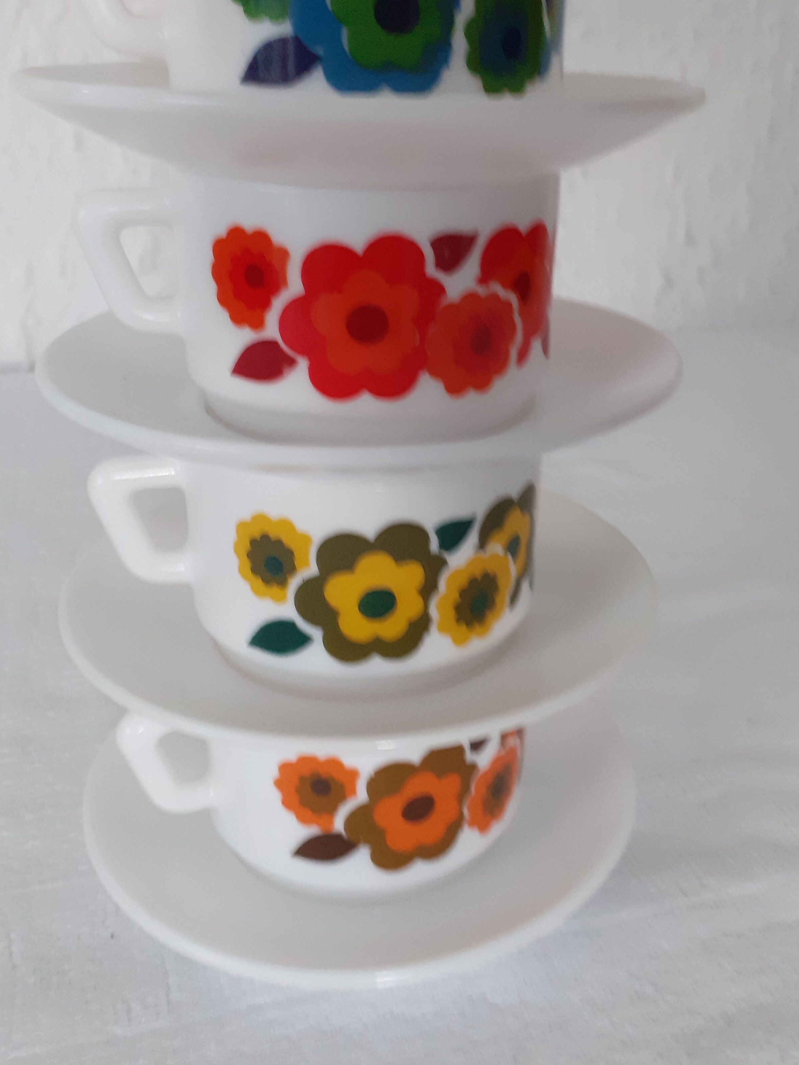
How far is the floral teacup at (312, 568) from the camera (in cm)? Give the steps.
Edge pixels: (92, 504), (535, 512)
True size ≈ 10.6 cm
Size in the image = √((535 - 92)² + (512 - 504)²) = 443 px
Focal length ≈ 1080 px
Depth = focal length · true size / size in the image = 1080 · 10.6 / 443 = 25.8 cm
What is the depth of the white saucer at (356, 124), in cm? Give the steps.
Edge pixels: (13, 81), (704, 99)
True size ≈ 14.6 cm
Size in the image = √((704 - 13)² + (99 - 81)²) = 691 px
Depth = focal length · true size / size in the image = 1080 · 14.6 / 691 = 22.8 cm
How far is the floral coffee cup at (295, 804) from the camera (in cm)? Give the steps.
Edge pixels: (117, 745), (525, 760)
True size ≈ 10.3 cm
Size in the image = √((525 - 117)² + (760 - 745)²) = 408 px
Depth = focal length · true size / size in the image = 1080 · 10.3 / 408 = 27.3 cm
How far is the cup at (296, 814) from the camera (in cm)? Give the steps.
Edge pixels: (117, 747), (524, 760)
True size ≈ 10.3 cm
Size in the image = √((524 - 117)² + (760 - 747)²) = 407 px
Depth = focal length · true size / size in the image = 1080 · 10.3 / 407 = 27.3 cm
